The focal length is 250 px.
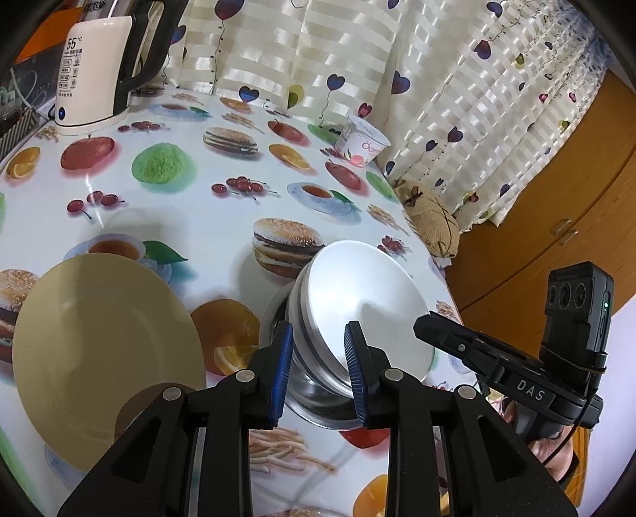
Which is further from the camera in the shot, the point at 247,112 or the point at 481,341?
the point at 247,112

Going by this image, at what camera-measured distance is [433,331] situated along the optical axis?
0.497 ft

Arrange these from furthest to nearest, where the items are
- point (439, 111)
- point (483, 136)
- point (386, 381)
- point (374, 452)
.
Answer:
1. point (483, 136)
2. point (439, 111)
3. point (374, 452)
4. point (386, 381)

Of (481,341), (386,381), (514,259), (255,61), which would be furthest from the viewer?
(514,259)

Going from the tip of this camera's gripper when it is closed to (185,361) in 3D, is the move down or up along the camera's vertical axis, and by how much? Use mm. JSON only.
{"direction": "down", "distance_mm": 24}

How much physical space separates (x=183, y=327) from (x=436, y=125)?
763 millimetres

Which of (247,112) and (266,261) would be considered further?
(247,112)

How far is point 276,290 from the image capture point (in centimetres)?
22.9

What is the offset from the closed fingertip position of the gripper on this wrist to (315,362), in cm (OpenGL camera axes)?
(0.0, -1.8, 0.2)

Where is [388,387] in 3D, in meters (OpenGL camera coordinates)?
(0.024, -0.040, -0.072)

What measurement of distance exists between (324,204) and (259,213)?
116 millimetres

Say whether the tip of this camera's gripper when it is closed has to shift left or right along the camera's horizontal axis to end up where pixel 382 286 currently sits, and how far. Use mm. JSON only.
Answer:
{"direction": "right", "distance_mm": 53}

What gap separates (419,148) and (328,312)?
2.286 feet

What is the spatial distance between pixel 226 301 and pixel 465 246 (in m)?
1.09

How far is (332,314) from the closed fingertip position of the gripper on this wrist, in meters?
0.04

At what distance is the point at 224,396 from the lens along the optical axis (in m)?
0.07

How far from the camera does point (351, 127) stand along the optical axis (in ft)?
1.49

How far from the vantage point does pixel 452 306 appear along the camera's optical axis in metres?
0.38

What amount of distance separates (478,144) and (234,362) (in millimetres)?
1013

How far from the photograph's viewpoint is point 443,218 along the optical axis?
2.364 ft

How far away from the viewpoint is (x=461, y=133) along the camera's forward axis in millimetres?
645

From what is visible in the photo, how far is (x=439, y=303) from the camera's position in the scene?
0.36m

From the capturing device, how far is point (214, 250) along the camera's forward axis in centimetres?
21.7

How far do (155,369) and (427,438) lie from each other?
0.481ft

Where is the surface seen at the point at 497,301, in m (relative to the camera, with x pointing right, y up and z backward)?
(0.781, -0.148, -0.836)

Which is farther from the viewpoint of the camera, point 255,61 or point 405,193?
point 405,193

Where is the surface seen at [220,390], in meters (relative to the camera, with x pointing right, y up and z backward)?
(-0.032, -0.041, -0.070)
